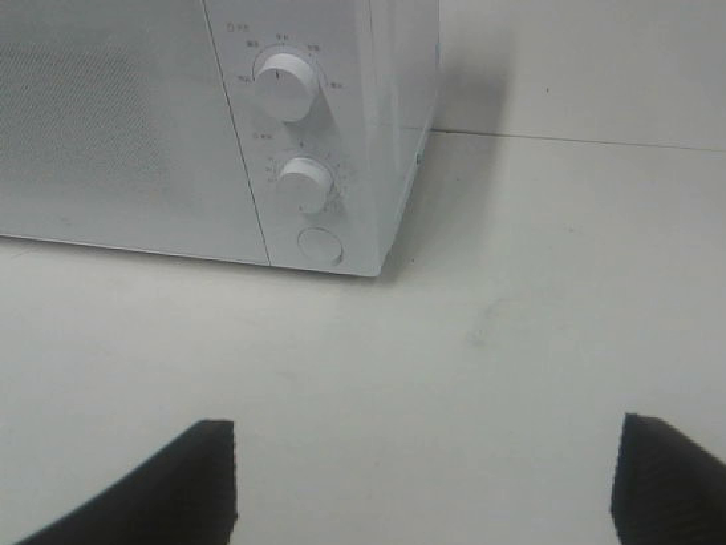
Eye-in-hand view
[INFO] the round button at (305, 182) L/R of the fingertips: Left
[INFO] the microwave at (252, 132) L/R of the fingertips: Left
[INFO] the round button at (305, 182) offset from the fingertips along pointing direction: 0.35 meters
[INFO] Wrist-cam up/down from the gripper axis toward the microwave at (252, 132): Up
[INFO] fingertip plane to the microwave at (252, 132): 0.36 meters
